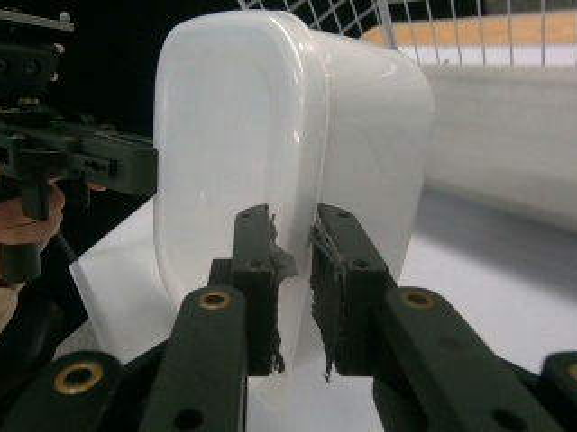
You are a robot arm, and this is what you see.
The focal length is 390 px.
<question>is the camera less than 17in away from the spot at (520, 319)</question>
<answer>Yes</answer>
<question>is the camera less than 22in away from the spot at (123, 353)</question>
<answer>Yes</answer>
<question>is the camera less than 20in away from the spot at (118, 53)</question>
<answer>No</answer>
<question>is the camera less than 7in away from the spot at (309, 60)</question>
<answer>Yes</answer>
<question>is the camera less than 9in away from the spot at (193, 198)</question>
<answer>Yes</answer>
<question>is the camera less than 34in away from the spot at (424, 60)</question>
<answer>Yes</answer>
